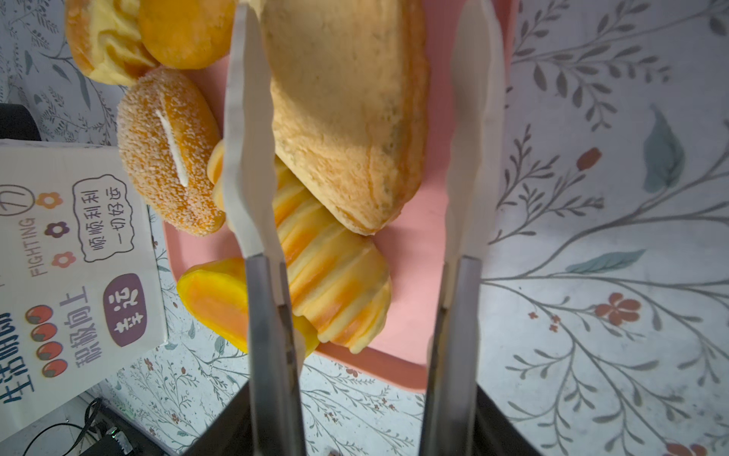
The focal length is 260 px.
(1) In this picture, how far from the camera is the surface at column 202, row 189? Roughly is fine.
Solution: Looks like 173 millimeters.
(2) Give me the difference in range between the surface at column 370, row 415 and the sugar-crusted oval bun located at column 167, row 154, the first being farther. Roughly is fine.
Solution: It's 36 millimeters deeper.
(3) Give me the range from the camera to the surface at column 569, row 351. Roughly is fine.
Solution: 132 millimeters from the camera.
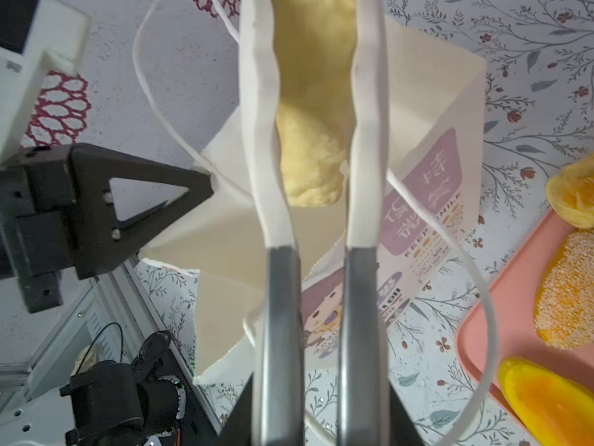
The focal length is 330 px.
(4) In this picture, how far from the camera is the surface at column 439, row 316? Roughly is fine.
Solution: Looks like 371 millimeters.
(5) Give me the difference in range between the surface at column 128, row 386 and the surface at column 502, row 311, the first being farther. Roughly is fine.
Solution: It's 68 millimeters deeper.
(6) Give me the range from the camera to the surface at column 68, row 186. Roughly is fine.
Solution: 162 millimeters from the camera.
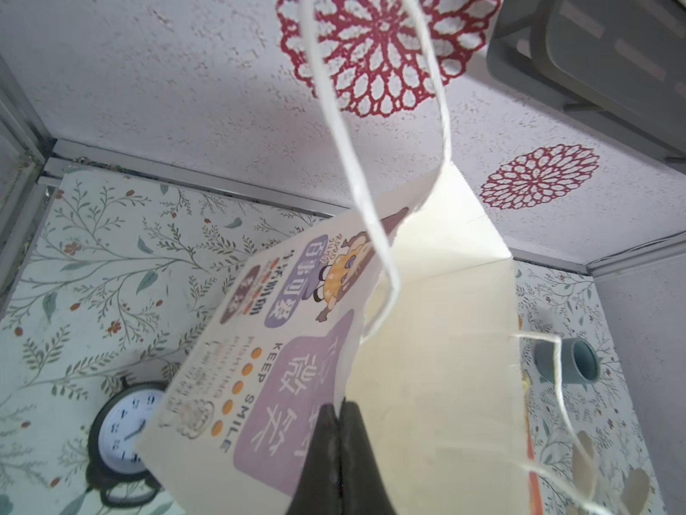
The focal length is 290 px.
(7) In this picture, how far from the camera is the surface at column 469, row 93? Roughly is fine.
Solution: Looks like 343 millimeters.
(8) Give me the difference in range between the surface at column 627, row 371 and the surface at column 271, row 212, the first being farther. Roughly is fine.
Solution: It's 245 millimeters deeper.
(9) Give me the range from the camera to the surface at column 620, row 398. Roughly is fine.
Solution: 640 millimeters from the camera.
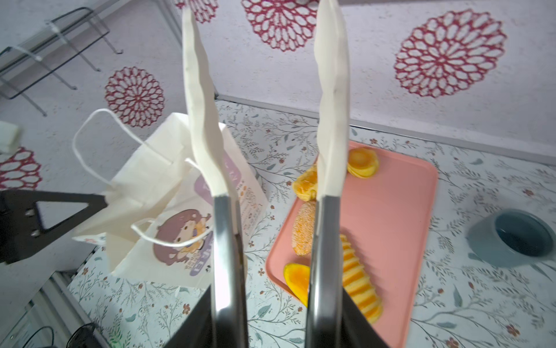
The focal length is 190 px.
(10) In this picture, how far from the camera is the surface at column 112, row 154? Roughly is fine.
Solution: Looks like 592 millimeters.
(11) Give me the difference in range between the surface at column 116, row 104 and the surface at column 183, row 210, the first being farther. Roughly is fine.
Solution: It's 314 millimeters deeper.
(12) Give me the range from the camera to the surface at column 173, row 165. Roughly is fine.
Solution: 344 millimeters from the camera.
